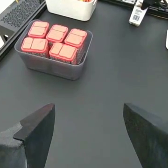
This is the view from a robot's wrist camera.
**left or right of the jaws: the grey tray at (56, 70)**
Left

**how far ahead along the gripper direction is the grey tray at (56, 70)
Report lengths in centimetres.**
31.9cm

